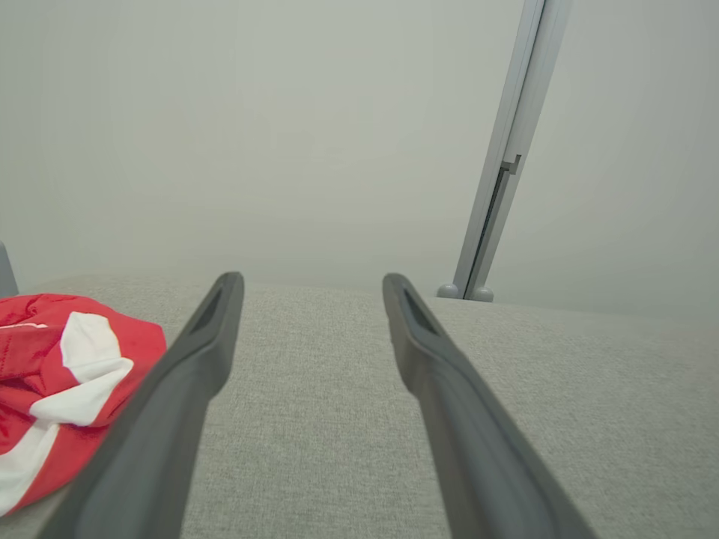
Need depth of pixel 706,233 from the camera.
28.3 in.
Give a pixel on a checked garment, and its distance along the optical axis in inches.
I'd need a view that shows the checked garment, and this one doesn't.
Where in the image do you see a crumpled red-and-white garment, and how far from the camera (in inches)?
19,397, 7.6 in
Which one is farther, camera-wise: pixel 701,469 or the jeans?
The camera can't see the jeans from here.
